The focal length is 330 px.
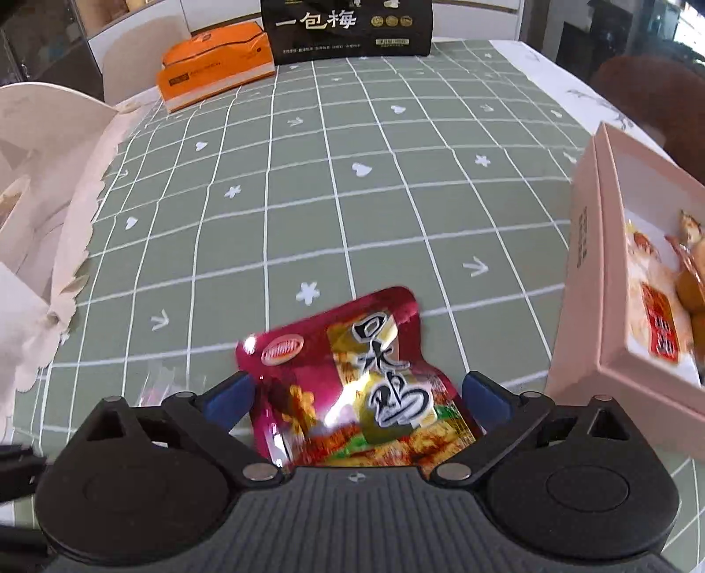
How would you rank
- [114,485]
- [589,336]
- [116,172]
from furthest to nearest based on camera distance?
[116,172] → [589,336] → [114,485]

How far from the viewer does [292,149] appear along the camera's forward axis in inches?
10.01

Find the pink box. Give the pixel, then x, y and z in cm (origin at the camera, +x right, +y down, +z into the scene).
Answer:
[617,282], at (11.4, -0.7, 11.1)

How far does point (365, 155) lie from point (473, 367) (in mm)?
180

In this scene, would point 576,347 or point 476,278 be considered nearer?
point 576,347

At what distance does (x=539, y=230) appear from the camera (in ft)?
0.65

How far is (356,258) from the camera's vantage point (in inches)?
7.60

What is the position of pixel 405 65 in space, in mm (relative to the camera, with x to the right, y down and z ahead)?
(62, -300, 345)

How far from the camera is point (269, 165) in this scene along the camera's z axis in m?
0.24

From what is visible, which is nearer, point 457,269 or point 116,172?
point 457,269

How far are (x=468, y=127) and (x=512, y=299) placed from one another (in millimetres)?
183

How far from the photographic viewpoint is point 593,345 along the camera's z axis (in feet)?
0.37

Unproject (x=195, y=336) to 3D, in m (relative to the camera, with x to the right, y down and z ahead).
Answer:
(-0.093, 0.022, 0.173)

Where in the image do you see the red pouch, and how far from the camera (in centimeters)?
[352,378], 13.3 centimeters

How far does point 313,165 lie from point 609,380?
0.24 meters

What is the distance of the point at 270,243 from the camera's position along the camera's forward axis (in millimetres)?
203

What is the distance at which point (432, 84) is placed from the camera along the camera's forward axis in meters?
0.31

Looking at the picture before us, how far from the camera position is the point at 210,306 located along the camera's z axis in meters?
0.18

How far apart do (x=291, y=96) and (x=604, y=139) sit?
1.002 ft
